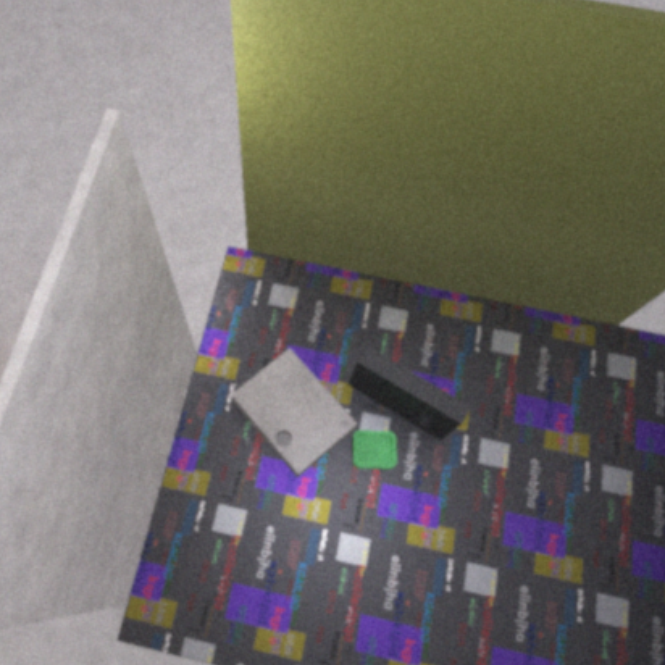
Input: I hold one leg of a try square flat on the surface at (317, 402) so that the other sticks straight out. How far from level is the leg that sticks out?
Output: about 90 deg
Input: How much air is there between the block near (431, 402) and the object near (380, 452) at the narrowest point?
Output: about 0.039 m
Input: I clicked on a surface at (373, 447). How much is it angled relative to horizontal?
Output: about 0 deg
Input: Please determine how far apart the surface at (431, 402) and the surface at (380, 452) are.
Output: about 0.157 m
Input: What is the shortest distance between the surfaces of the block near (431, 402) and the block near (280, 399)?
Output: about 0.047 m
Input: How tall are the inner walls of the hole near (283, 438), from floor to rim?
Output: about 0.020 m
